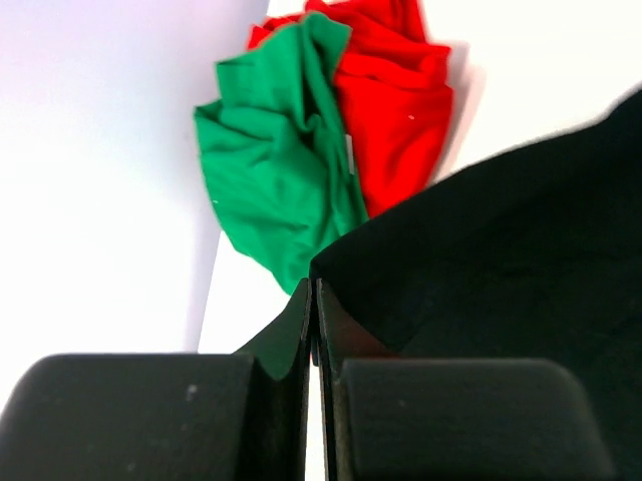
- Estimate how far from the lens the point at (x=478, y=377) is.
- 1.3 in
- Which is nearer to us in this shot, the point at (x=412, y=180) or the point at (x=597, y=260)?
- the point at (x=597, y=260)
- If I drew a straight line from the point at (x=478, y=377) to the point at (x=430, y=334), how long would it be?
- 10.3 in
- Which would the camera see as farther away: the point at (x=187, y=241) or the point at (x=430, y=334)?
- the point at (x=187, y=241)
- I'd like to know the distance between the point at (x=412, y=180) and the point at (x=187, y=241).
- 13.4 in
- Compute the depth of the point at (x=392, y=200) in camera coordinates.
- 11.6 in
- How far does the camera sit from the point at (x=622, y=232)?
- 8.5 in
- how far is the point at (x=392, y=200) from the point at (x=622, y=232) in real life
- 5.6 in
